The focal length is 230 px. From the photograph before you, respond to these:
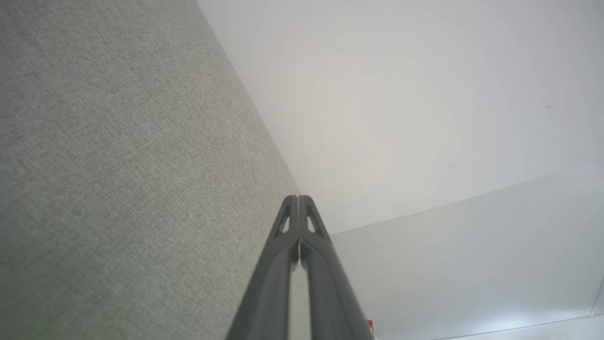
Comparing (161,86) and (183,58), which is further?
(183,58)

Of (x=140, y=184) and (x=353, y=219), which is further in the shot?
(x=353, y=219)

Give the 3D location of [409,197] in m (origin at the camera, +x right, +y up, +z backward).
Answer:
(0.346, -0.055, -0.742)

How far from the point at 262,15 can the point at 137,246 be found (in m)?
0.548

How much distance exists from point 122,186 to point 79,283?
0.064 meters

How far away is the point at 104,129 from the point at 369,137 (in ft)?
1.989

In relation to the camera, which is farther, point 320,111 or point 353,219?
point 353,219

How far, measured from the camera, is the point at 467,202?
685mm

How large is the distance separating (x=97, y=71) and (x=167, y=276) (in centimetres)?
16.2

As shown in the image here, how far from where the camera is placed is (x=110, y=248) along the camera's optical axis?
13.9 cm

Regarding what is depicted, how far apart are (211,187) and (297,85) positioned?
46.2cm

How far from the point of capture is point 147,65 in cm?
21.3

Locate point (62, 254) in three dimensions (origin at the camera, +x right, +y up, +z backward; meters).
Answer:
(-0.131, -0.040, -0.118)

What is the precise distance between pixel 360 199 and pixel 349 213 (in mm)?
67

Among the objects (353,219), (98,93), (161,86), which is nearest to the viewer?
(98,93)

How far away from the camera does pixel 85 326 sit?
117 mm

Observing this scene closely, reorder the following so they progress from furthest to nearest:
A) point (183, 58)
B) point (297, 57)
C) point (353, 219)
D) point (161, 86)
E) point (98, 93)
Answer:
point (353, 219), point (297, 57), point (183, 58), point (161, 86), point (98, 93)

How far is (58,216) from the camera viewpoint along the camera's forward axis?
12.1 centimetres

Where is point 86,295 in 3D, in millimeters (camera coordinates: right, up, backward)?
(-121, -65, -122)

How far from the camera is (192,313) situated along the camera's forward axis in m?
0.174

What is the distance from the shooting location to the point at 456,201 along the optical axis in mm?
710

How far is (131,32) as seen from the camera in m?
0.209

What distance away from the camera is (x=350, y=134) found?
0.659 metres
